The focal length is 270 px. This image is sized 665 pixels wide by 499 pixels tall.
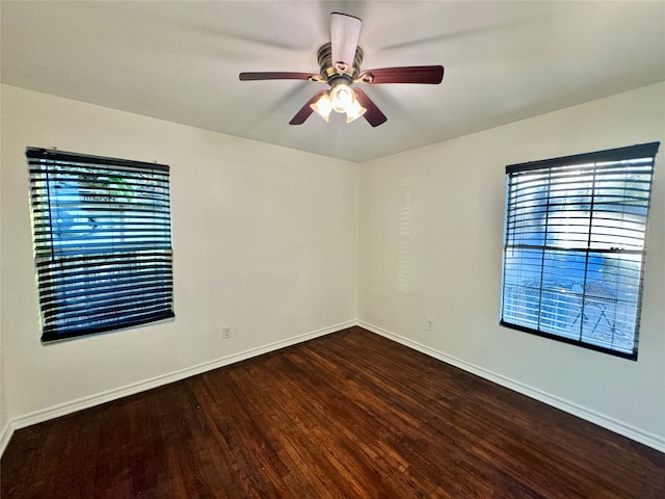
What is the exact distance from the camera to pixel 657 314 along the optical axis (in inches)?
72.1

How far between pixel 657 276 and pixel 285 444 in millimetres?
2795

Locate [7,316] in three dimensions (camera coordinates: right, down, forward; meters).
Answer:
(-2.32, 0.48, 1.91)

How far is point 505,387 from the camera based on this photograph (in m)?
2.53

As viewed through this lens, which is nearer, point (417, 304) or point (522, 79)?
point (522, 79)

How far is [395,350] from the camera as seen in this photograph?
3268 millimetres

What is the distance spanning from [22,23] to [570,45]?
281cm

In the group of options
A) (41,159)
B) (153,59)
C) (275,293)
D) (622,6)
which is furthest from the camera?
(275,293)

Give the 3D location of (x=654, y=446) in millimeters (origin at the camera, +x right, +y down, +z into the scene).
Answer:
(2204, 1349, 1832)

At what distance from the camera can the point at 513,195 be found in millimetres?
2486

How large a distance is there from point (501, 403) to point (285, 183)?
3.07 metres

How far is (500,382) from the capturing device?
258 cm

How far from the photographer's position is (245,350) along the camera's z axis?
10.00 ft

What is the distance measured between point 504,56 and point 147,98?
2450 millimetres

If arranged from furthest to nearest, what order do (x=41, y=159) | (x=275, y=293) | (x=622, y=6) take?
1. (x=275, y=293)
2. (x=41, y=159)
3. (x=622, y=6)

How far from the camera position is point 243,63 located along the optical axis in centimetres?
163

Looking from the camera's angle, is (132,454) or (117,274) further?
(117,274)

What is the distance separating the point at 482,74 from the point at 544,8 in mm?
493

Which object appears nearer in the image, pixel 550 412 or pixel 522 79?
pixel 522 79

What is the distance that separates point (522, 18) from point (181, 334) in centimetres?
336

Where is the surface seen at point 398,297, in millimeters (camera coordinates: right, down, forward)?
(866, 634, 3510)

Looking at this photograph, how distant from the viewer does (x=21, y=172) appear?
75.3 inches

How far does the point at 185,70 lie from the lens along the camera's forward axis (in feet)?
5.53
